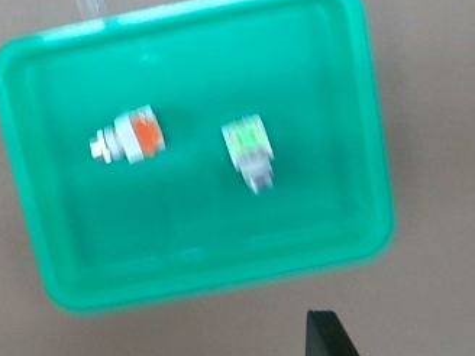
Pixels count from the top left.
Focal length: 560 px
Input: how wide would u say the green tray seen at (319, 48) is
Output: 0.334 m
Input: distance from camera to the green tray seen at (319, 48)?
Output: 0.511 m
